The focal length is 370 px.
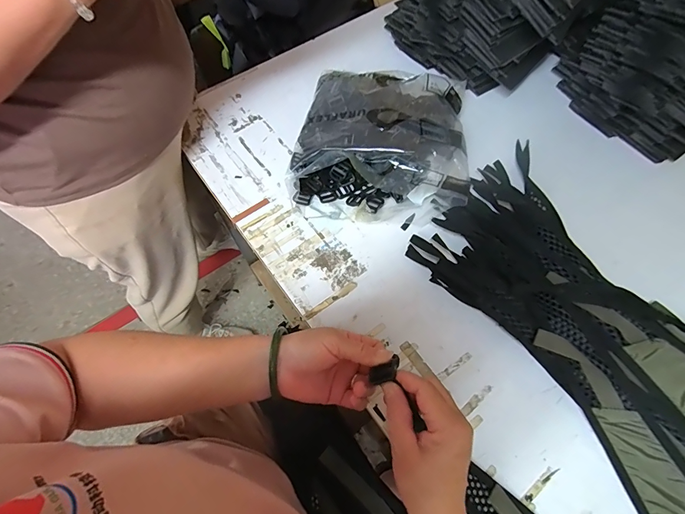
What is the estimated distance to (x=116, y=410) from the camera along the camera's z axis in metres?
0.337

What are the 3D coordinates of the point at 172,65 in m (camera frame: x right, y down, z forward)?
(-0.214, -0.241, 0.465)

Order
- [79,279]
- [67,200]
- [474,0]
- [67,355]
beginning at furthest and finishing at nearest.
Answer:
[79,279] > [474,0] > [67,200] > [67,355]

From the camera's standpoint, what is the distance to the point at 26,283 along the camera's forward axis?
127.3 cm

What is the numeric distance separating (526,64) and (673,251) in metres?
0.380

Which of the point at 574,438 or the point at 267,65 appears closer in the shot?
the point at 574,438

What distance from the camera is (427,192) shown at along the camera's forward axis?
0.550 meters

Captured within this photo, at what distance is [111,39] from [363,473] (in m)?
0.620

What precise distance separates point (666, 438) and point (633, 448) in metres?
0.033

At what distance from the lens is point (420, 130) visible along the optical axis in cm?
54.5

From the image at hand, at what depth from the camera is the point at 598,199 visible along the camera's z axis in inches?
23.34

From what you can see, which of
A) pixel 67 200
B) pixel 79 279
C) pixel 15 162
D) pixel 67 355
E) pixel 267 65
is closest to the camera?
pixel 67 355

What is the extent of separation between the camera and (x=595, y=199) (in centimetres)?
59.3

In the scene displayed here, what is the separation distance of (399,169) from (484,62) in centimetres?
25.6

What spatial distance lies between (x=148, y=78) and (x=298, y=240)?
27.2 cm

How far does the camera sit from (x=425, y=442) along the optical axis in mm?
302

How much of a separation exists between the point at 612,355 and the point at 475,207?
251mm

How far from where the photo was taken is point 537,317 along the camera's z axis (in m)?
0.462

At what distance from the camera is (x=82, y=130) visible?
0.418 meters

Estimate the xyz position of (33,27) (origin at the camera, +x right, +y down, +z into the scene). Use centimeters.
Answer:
(-25.1, -18.7, 30.1)

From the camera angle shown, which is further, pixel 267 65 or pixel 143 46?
pixel 267 65

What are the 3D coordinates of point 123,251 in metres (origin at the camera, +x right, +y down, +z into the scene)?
(-0.337, -0.008, 0.570)

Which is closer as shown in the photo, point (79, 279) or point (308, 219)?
point (308, 219)
